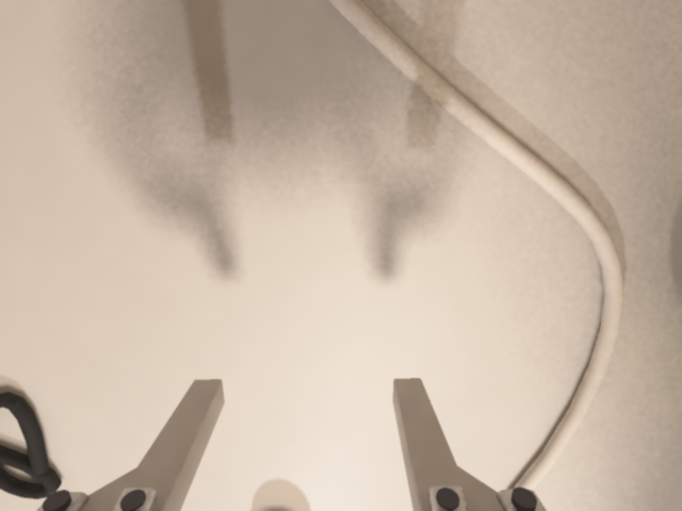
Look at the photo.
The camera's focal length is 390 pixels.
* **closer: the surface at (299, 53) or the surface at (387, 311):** the surface at (299, 53)
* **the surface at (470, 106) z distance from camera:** 4.9 in
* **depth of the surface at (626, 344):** 6.2 in
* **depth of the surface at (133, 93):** 5.2 in
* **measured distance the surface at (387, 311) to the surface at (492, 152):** 2.8 in
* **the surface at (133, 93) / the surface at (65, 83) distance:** 0.9 in
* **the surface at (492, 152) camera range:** 5.3 in
